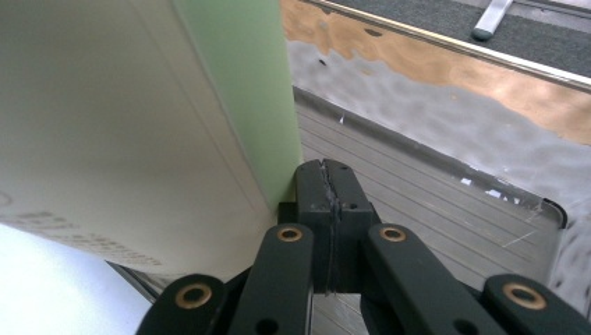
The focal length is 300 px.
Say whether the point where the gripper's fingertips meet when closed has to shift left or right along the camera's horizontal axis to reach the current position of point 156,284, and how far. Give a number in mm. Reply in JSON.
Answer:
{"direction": "left", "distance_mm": 87}

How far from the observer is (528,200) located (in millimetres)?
171

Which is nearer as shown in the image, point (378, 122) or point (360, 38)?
point (360, 38)

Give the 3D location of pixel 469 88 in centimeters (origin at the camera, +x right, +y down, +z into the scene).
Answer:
(8.5, -3.8, 14.7)

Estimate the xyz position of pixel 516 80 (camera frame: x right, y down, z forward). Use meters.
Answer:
(0.097, -0.038, 0.132)

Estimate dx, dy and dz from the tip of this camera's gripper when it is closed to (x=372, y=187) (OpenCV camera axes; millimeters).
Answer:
(39, 6, 73)

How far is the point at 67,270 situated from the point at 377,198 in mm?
190

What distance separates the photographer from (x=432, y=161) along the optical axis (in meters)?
0.19

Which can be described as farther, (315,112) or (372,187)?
(315,112)

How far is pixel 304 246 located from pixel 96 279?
0.17 metres

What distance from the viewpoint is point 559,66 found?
3.313ft

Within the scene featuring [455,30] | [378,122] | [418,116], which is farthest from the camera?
[455,30]

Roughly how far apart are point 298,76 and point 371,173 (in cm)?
8.9

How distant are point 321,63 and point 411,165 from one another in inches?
3.42

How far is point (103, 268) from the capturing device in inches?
7.02

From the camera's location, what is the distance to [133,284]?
17.2 centimetres

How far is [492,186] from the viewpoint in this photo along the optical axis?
7.00 inches

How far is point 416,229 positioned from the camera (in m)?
0.17

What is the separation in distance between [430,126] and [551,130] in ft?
0.19

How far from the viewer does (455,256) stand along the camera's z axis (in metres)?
0.16

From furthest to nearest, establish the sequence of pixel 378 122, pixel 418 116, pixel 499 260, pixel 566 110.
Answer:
pixel 378 122, pixel 418 116, pixel 499 260, pixel 566 110

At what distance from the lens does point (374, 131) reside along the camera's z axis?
205mm

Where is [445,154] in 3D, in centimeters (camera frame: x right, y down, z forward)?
(9.5, -0.8, 19.0)

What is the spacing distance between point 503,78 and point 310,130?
0.11 m

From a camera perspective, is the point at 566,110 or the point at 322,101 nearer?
the point at 566,110

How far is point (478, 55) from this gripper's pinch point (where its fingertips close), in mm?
94

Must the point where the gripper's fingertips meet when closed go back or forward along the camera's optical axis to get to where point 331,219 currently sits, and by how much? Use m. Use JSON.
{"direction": "back", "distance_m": 0.032}
